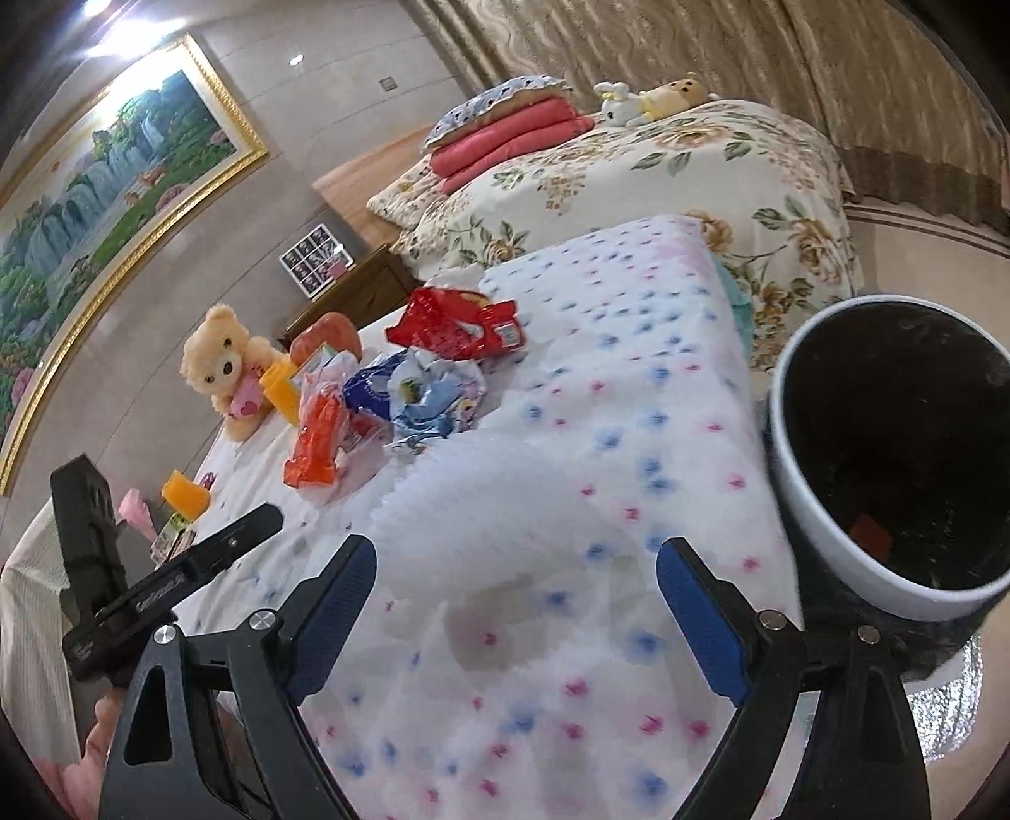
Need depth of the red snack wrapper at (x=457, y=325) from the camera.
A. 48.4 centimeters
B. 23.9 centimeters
B. 23.9 centimeters
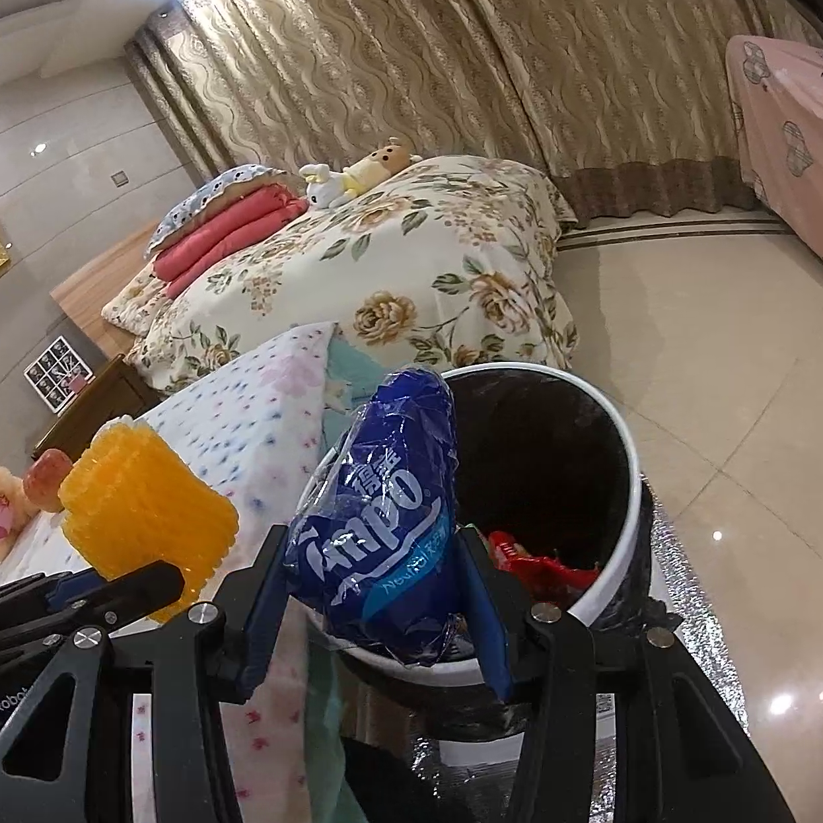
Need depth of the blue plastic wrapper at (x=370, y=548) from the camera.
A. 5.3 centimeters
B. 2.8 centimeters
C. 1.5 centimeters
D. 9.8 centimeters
D. 9.8 centimeters
